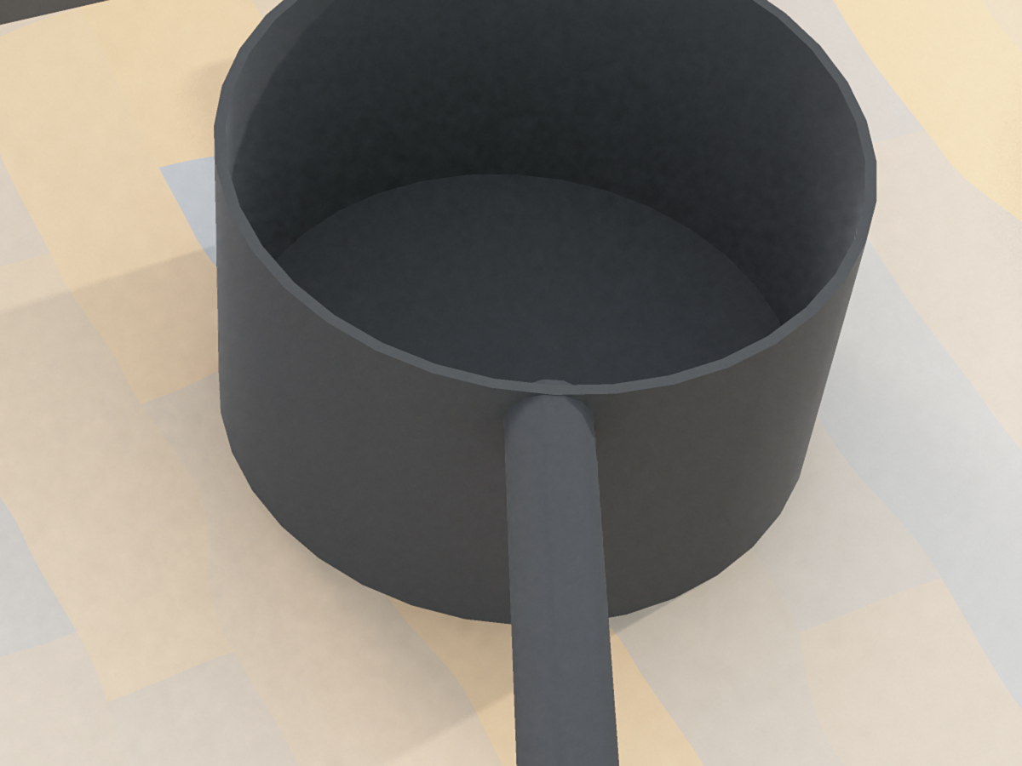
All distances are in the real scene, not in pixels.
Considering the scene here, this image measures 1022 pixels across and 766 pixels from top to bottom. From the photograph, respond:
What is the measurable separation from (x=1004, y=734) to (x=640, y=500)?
115mm

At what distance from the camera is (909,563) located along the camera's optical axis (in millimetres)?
849

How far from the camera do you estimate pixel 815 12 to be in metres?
0.991

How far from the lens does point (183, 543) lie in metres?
0.832

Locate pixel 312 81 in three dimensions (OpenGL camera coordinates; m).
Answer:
(-0.054, 0.083, -0.863)

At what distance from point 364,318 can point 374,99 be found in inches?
2.44

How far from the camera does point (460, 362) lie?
877mm

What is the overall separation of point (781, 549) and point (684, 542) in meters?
0.044

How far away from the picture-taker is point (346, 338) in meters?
0.760

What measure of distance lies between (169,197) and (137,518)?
0.119m

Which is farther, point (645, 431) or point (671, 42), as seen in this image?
point (671, 42)

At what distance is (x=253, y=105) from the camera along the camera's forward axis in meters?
0.836

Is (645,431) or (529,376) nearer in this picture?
(645,431)

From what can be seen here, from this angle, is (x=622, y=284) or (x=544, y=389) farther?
(x=622, y=284)

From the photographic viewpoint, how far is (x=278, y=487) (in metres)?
0.828

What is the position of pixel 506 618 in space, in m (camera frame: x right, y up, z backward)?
(-0.001, -0.061, -0.822)

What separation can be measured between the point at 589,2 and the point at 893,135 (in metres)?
0.127

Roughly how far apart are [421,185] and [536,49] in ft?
0.189

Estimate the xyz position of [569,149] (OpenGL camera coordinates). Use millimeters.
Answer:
(17, 68, -918)

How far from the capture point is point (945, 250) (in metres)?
0.927

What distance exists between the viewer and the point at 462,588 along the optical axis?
2.670 feet
